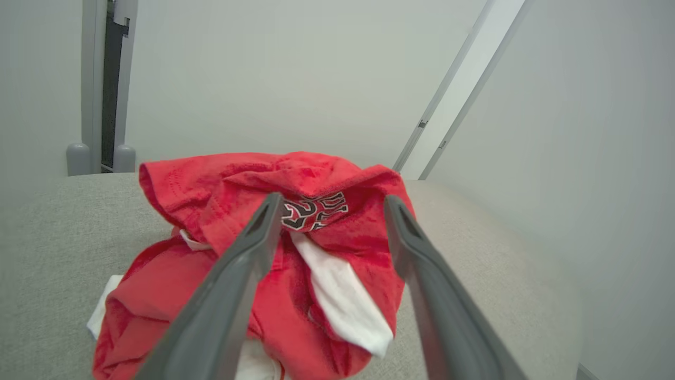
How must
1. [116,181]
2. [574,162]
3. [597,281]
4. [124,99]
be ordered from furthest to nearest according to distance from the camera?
1. [574,162]
2. [597,281]
3. [124,99]
4. [116,181]

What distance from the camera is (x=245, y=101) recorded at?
66.5cm

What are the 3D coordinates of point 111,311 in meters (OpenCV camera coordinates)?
(-0.145, 0.080, 0.160)

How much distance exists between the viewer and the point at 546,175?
0.78 meters

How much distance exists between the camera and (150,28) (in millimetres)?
472

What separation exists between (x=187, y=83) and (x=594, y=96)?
3.473 ft

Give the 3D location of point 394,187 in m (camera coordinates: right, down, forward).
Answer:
(0.035, 0.000, 0.154)

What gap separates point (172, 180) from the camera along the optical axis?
18.1cm

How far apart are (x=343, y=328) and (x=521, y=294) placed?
0.45m

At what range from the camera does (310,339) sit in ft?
0.49

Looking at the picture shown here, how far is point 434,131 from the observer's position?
3.913 ft

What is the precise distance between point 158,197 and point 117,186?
0.683 ft

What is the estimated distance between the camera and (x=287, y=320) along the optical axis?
0.15m

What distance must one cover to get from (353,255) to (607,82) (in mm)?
930

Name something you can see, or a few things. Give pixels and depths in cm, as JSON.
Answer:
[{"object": "large grey fabric seat", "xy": [53, 237], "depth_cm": 22.1}]

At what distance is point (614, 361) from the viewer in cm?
62.2

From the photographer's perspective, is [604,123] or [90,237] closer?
[90,237]

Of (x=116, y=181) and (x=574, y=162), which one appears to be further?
(x=574, y=162)
